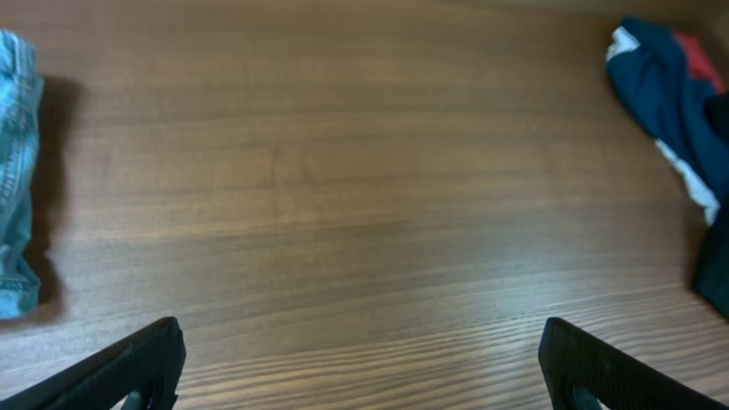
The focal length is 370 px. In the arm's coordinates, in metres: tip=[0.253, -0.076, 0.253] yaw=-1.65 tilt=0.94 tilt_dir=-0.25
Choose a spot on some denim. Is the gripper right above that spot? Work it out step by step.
Denim: at (21, 83)
Where the gripper would land: (296, 373)
Error right in the picture ≈ -0.270 m
Error up in the picture ≈ 0.232 m
Picture right, in the arm's axes = (cos(yaw), sin(yaw)) = (cos(-1.65), sin(-1.65)) = (-0.079, -0.997)
Picture up, in the arm's axes = (-sin(yaw), cos(yaw)) = (0.997, -0.079)
Move = error right × picture right + error up × picture up = -0.270 × (-0.079, -0.997) + 0.232 × (0.997, -0.079) = (0.253, 0.251) m
New position = tip + move = (0.253, -0.076) + (0.253, 0.251) = (0.506, 0.175) m
Length of the move = √(0.253² + 0.251²) = 0.356 m
Lined up (within 0.02 m)? 0.356 ≥ 0.02, so no
